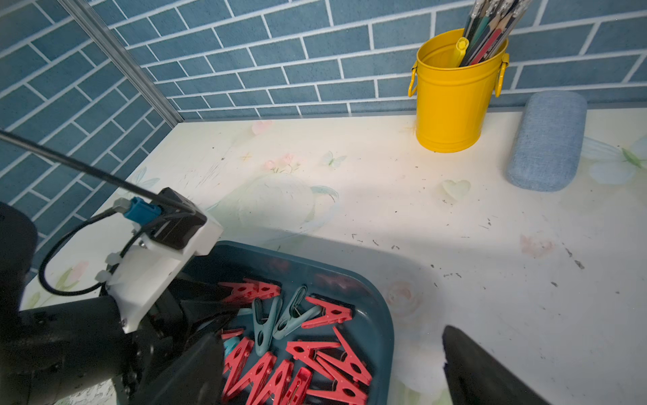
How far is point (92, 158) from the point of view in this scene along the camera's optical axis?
0.554 metres

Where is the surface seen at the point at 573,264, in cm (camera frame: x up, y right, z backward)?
(-5.0, 24.8, -22.8)

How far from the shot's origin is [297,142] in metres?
0.461

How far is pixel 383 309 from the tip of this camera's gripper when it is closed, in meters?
0.108

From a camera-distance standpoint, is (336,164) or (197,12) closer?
(336,164)

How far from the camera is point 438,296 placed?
0.797ft

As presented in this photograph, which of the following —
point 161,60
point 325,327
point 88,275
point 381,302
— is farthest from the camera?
point 161,60

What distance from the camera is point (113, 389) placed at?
0.279 metres

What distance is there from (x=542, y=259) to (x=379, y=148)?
0.249 metres

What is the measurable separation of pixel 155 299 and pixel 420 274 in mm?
251

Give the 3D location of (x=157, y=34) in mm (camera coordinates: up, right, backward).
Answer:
(361, -375, -502)

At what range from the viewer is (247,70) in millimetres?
498

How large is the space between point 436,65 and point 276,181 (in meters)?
0.301

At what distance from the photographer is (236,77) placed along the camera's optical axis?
52.2cm

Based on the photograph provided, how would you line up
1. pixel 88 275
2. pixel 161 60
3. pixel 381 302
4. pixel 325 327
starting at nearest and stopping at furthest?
pixel 381 302 < pixel 325 327 < pixel 88 275 < pixel 161 60

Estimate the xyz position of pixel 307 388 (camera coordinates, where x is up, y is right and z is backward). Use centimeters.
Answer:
(-16.2, -1.8, -22.1)

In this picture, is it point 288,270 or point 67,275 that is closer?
point 288,270

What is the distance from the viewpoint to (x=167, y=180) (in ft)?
1.694

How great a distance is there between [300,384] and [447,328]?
7.25 inches

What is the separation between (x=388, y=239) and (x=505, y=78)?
31.3 cm

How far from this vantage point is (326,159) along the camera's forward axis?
0.412 m

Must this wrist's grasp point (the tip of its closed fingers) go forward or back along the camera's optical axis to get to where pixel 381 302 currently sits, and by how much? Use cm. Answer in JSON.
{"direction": "forward", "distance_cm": 9.7}

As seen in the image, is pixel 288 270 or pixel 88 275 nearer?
pixel 288 270

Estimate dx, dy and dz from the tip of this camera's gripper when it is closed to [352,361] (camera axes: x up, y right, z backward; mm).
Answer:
(-86, 25, -125)

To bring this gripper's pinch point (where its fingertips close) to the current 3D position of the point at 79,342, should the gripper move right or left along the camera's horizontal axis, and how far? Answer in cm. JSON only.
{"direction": "left", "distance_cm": 14.9}

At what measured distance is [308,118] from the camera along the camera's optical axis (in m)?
0.493

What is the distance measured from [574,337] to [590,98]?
1.134 ft
